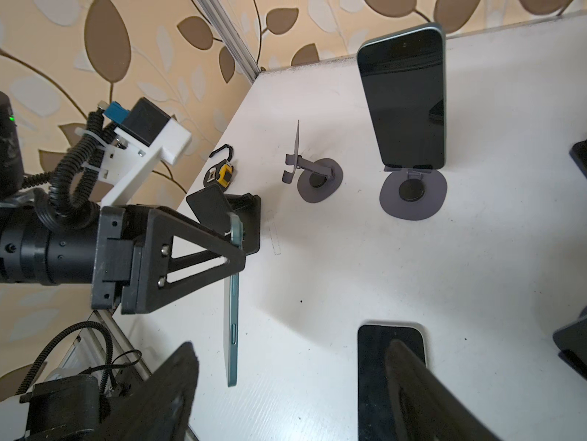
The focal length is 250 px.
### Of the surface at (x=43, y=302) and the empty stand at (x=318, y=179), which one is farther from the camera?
I think the surface at (x=43, y=302).

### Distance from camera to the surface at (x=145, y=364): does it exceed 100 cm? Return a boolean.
false

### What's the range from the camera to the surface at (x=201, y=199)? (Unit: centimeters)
39.2 cm, roughly.

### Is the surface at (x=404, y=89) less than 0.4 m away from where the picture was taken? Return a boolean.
true

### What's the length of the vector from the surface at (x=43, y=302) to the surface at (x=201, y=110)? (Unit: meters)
About 0.546 m, straight-line.

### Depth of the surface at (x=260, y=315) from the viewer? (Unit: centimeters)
Roughly 37.6 cm.

